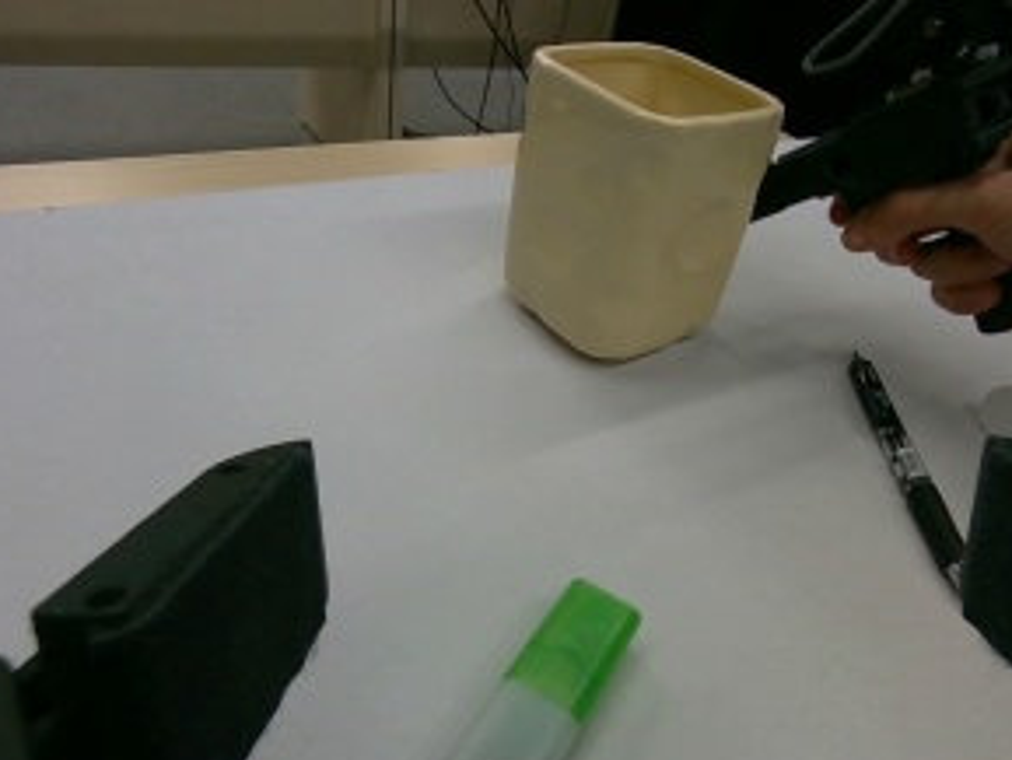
<question>How long is the cup at pixel (649,131) at its longest point? (Unit: inches) Digits only.</question>
<answer>5.4</answer>
<question>need width of the cup at pixel (649,131)
(Unit: inches) Digits only.</question>
<answer>3.8</answer>
<question>In this image, which is closer: the pen at pixel (912,474) or the cup at pixel (649,131)?</question>
<answer>cup</answer>
